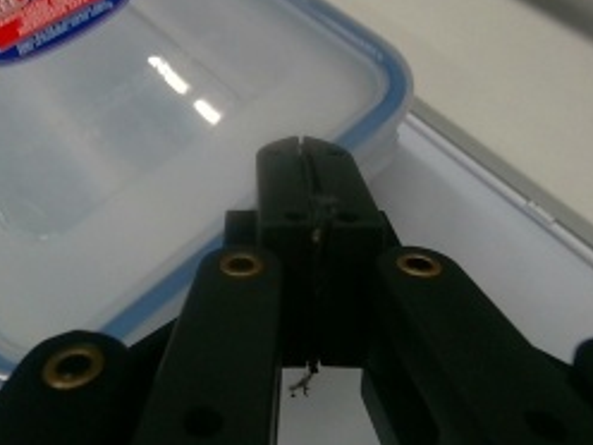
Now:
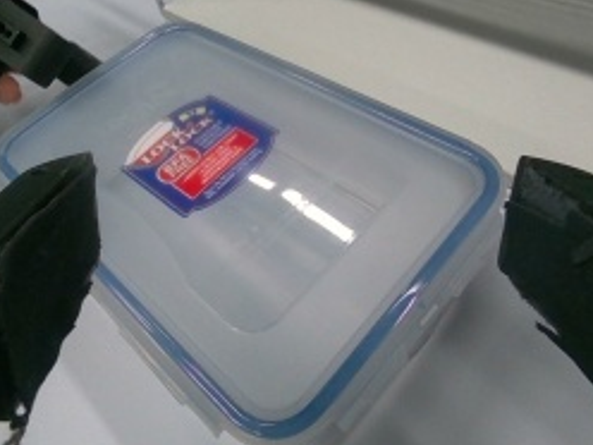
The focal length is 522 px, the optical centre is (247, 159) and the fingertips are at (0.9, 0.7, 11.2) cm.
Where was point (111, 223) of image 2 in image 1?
out of view
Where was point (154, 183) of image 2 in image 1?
out of view
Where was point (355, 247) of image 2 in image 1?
[199, 143]
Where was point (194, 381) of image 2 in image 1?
out of view
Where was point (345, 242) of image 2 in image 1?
[189, 135]
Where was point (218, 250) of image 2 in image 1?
[16, 121]
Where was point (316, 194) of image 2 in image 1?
[168, 70]
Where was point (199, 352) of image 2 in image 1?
out of view
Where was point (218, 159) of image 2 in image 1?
[52, 6]
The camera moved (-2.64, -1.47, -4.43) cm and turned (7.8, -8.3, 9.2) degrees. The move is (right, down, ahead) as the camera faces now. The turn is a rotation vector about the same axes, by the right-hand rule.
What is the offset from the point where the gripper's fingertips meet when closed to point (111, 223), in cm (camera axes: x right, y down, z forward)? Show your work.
Same point in image 1: out of view, so can't triangulate
Estimated depth ≈ 19.4 cm
Right of the camera = (x - centre x) · depth / focal length = (111 - 247) · 19.4 / 522 = -5.1 cm
Down from the camera = (y - centre y) · depth / focal length = (223 - 159) · 19.4 / 522 = 2.4 cm
Offset = (right, down, depth) - fingertips = (-5.1, 2.4, 19.4) - (0.9, 0.7, 11.2) = (-6.0, 1.7, 8.2) cm
If I closed now, would that point be between the fingertips? no
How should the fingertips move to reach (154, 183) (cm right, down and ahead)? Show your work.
Same point in image 1: out of view, so can't triangulate
Estimated depth ≈ 19.9 cm
Right of the camera = (x - centre x) · depth / focal length = (154 - 247) · 19.9 / 522 = -3.5 cm
Down from the camera = (y - centre y) · depth / focal length = (183 - 159) · 19.9 / 522 = 0.9 cm
Offset = (right, down, depth) - fingertips = (-3.5, 0.9, 19.9) - (0.9, 0.7, 11.2) = (-4.4, 0.2, 8.7) cm
If I closed now, would that point be between the fingertips? no
